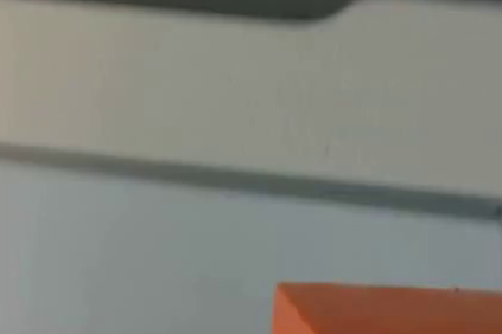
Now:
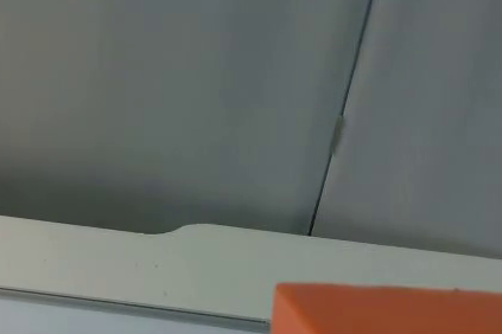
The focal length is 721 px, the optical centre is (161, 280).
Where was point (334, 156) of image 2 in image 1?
out of view
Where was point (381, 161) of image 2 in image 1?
out of view
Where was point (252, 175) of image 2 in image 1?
out of view
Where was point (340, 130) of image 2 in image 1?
out of view
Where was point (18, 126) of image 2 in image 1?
out of view
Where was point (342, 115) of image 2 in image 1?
out of view
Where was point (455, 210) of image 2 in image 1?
out of view
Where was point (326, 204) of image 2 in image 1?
out of view
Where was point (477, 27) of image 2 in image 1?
out of view
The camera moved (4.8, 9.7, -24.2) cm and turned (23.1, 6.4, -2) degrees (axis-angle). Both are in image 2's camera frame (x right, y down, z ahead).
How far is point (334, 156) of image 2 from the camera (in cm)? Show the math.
Match in image 1: out of view, so can't triangulate
Estimated depth ≈ 72.9 cm
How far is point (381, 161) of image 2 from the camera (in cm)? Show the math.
Match in image 1: out of view, so can't triangulate
Estimated depth ≈ 72.4 cm
